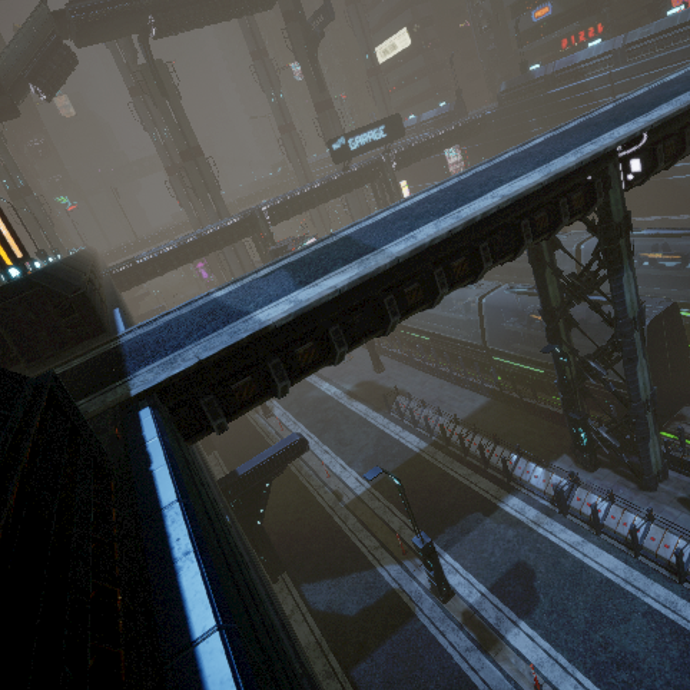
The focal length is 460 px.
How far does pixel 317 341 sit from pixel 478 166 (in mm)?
9145

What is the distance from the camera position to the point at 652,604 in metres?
13.6

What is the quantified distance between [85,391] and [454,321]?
25149 millimetres

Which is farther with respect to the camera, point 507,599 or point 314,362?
point 507,599

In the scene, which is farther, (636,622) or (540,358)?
(540,358)

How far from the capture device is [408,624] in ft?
50.1

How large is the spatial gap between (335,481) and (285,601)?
6089 mm

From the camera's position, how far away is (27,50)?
3130 cm

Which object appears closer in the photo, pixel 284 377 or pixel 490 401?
pixel 284 377

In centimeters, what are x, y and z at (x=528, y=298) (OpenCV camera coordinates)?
(1174, -310, 2998)

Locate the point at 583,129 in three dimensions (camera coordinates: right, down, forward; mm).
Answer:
(6929, -6338, 13412)

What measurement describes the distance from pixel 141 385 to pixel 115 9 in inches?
1587

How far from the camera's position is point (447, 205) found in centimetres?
1053

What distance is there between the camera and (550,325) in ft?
54.0

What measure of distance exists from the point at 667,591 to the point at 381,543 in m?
9.00

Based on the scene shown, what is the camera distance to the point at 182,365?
673cm

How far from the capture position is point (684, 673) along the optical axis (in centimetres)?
1204

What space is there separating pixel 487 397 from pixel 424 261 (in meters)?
16.7

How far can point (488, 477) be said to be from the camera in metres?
19.6

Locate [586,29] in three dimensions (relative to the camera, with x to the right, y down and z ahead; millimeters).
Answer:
(24545, -32392, 46322)

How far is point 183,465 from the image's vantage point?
18.2ft

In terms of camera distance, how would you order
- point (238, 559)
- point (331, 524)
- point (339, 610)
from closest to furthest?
point (238, 559), point (339, 610), point (331, 524)

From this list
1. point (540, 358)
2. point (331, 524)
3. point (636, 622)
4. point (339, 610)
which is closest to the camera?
point (636, 622)
